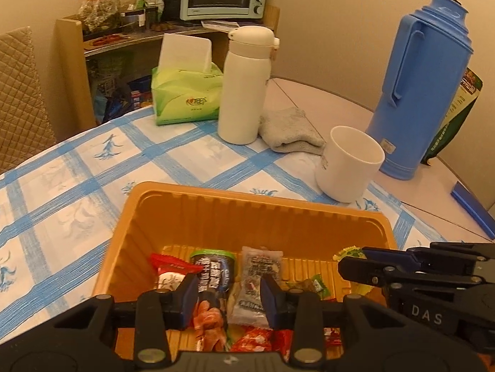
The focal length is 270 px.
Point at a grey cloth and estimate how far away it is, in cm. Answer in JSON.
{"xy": [289, 131], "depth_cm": 41.3}
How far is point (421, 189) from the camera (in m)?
0.421
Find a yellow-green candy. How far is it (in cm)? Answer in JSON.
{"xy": [350, 253], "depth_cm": 20.1}
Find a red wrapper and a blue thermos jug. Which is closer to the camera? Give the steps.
Red wrapper: pixel (169, 265), depth ≈ 23.8 cm
Blue thermos jug: pixel (419, 84), depth ≈ 30.6 cm
Depths: 23.8 < 30.6
Answer: red wrapper
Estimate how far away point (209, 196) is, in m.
0.255
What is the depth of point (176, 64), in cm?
39.6
